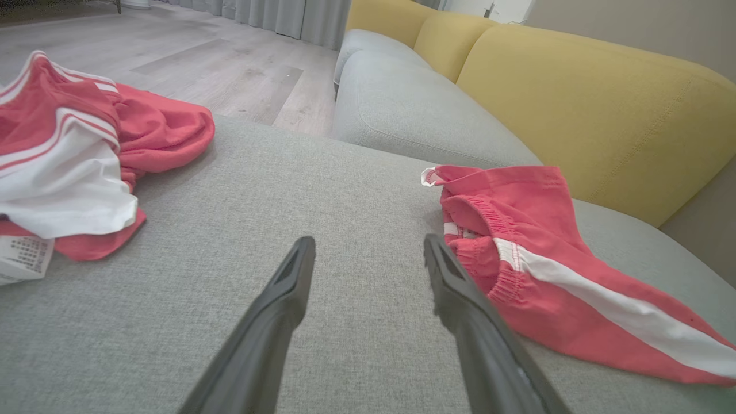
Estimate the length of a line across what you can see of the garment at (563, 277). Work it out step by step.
Real span ≈ 25.4 cm
Opposite edges: (452, 166), (664, 378)
Span in the image = √((664 − 452)² + (378 − 166)²) = 300 px
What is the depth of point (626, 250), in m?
0.384
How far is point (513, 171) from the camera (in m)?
0.260
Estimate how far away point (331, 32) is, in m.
3.247
